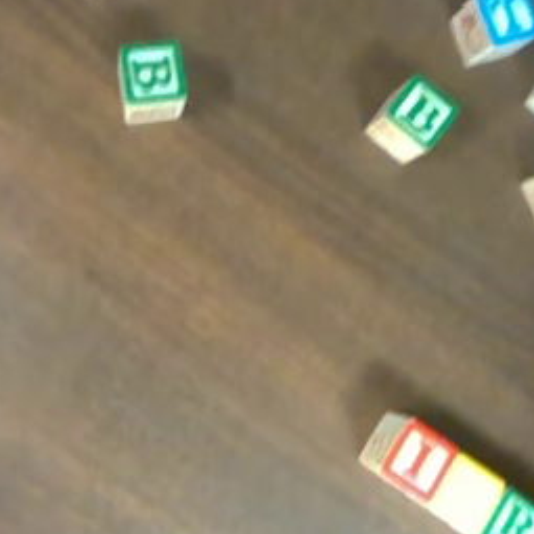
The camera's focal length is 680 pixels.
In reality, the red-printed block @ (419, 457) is 2.7cm wide.
